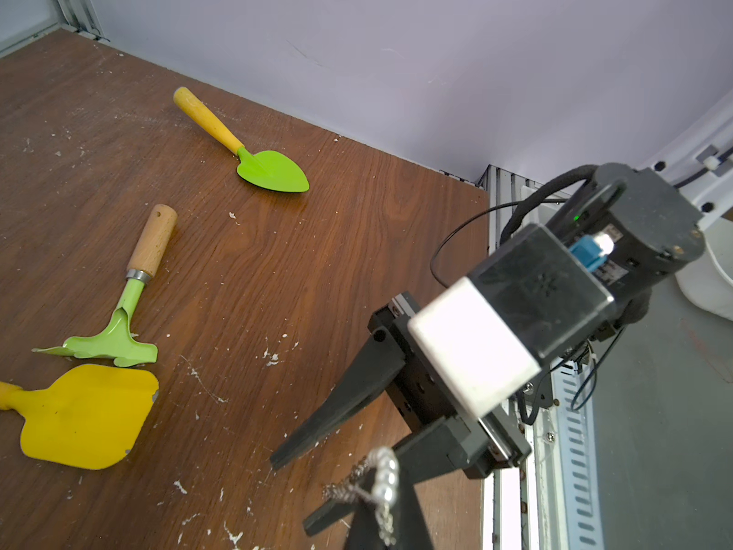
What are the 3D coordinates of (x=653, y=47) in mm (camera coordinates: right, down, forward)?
(384, -283, 412)

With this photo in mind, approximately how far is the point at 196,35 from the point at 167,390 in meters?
0.531

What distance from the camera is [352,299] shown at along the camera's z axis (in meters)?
0.364

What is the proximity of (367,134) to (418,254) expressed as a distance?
0.922 feet

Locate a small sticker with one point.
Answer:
(609, 272)

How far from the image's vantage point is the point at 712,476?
32.1cm

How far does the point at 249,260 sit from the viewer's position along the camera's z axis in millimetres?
365

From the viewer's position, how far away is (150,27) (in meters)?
0.540

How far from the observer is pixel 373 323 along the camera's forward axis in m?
0.160

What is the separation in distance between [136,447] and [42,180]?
12.06 inches

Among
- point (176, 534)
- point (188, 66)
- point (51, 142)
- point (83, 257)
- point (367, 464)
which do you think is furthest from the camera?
point (188, 66)

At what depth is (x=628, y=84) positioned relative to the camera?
0.446 meters

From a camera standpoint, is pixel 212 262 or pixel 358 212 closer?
pixel 212 262

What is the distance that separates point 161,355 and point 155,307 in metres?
0.049

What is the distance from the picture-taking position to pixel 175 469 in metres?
0.246

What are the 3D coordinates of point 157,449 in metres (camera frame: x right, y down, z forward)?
(-0.169, 0.133, 0.251)

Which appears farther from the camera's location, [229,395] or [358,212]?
[358,212]

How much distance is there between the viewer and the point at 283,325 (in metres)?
0.330
